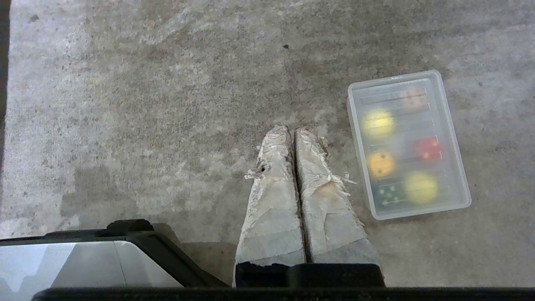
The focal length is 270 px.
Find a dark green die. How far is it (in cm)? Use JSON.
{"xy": [386, 194], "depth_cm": 53.3}
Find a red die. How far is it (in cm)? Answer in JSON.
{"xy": [427, 149], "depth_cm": 53.4}
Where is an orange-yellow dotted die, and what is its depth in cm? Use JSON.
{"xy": [380, 164], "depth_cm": 53.8}
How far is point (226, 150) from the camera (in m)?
0.623
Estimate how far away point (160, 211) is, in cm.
61.9
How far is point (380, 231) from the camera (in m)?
0.576
